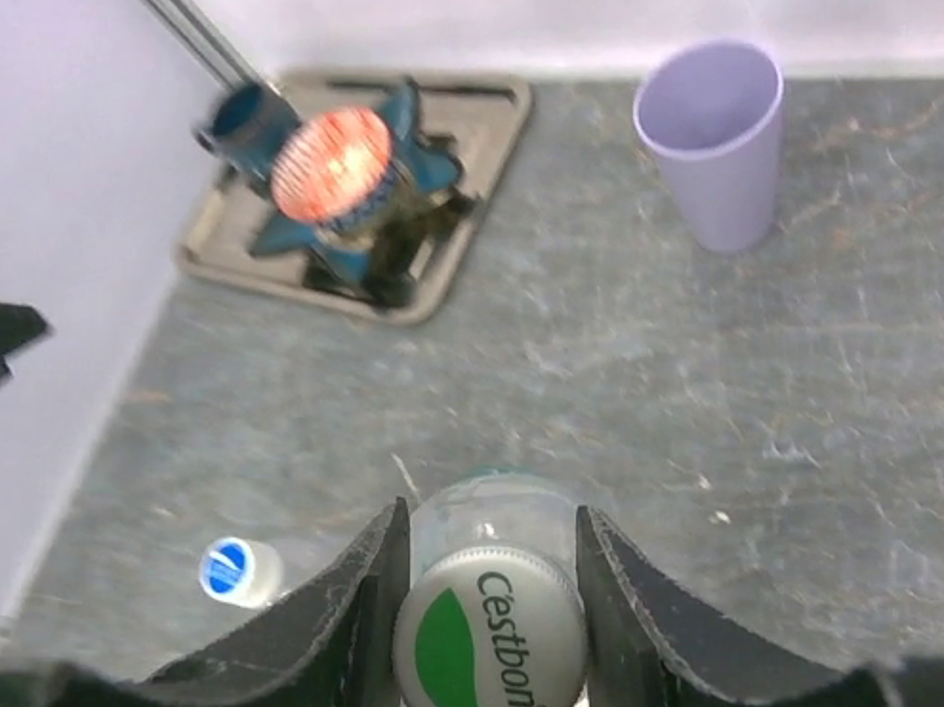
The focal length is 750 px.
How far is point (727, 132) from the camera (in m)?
0.501
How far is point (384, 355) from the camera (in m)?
0.633
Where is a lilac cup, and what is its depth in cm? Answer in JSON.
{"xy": [710, 103], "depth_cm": 48.6}
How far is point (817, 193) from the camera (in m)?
0.533
